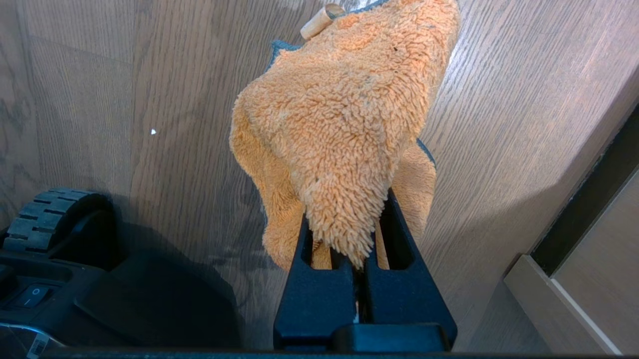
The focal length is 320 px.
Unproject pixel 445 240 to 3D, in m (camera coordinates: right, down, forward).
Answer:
(0.196, 0.093, 0.498)

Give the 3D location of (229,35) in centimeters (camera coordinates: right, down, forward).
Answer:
(-10.9, -17.6, 38.6)

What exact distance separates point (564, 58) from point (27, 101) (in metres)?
0.698

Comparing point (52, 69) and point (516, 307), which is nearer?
point (52, 69)

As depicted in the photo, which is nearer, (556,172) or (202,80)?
(202,80)

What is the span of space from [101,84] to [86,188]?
16.6 cm

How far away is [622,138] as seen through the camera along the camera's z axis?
1.362 feet

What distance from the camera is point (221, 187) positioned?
46.7cm

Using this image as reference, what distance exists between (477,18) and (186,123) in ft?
1.270

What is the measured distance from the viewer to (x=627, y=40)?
1.256 feet

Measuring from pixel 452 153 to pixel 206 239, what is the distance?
0.390 m

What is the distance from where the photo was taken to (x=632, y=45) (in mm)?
385

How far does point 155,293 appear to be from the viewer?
0.392 m

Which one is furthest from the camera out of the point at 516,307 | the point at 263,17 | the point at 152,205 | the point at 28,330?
the point at 516,307

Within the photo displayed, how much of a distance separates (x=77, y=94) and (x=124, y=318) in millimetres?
301

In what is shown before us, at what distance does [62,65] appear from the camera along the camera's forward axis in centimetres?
40.5

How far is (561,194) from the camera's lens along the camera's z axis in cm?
46.4

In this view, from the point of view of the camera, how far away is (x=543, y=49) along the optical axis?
386 millimetres

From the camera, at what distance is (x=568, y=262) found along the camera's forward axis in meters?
0.430

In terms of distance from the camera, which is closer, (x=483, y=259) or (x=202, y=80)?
(x=202, y=80)

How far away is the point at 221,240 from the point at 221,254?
0.093 feet

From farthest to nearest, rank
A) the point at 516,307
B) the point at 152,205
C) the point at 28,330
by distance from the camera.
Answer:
the point at 516,307 > the point at 152,205 > the point at 28,330

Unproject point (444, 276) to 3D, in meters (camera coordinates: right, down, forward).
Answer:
(0.207, 0.159, 0.528)
